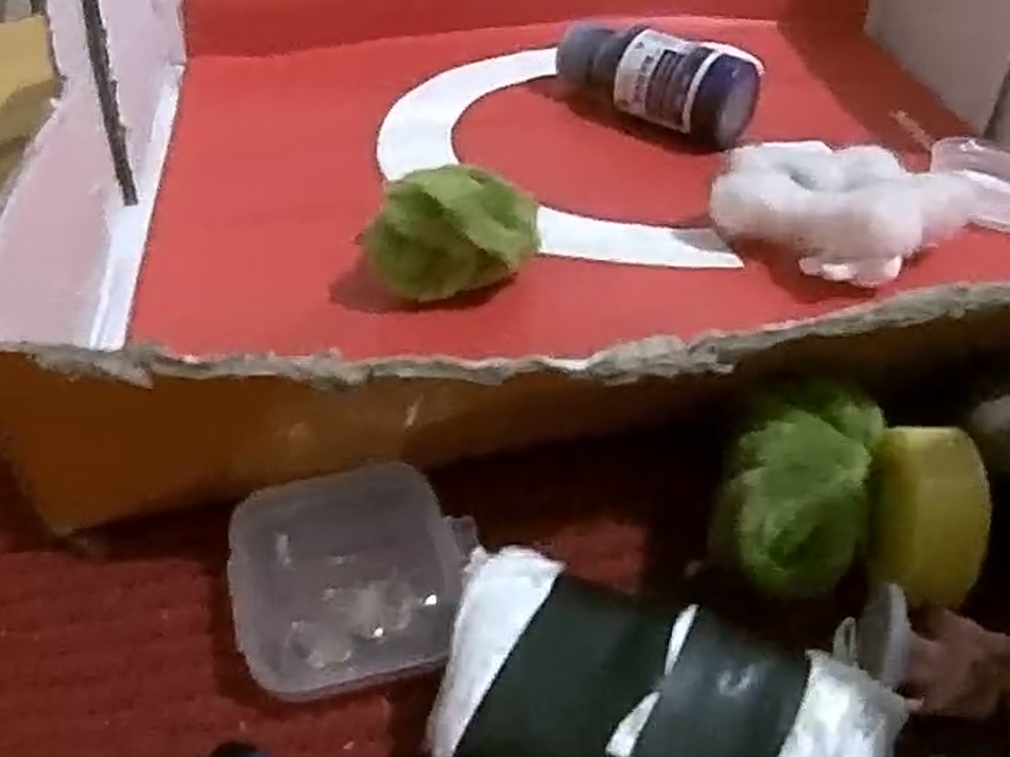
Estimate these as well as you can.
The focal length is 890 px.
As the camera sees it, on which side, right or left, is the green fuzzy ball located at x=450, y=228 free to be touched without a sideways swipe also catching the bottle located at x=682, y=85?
left
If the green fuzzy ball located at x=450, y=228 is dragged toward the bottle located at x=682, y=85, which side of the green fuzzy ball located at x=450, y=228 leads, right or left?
right
